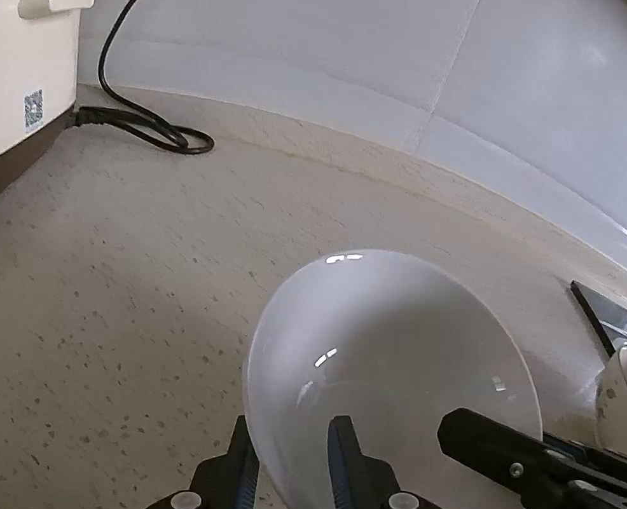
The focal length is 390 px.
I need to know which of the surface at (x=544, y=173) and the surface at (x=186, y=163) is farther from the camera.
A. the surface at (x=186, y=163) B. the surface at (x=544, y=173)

B

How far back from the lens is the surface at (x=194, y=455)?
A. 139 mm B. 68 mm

A

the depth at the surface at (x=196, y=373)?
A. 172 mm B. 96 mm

A

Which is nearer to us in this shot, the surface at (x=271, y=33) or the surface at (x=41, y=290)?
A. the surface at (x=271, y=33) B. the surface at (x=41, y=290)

B

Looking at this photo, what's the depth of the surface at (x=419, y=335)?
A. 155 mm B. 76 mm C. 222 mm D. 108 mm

A

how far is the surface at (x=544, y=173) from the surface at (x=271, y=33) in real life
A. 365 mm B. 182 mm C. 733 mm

A

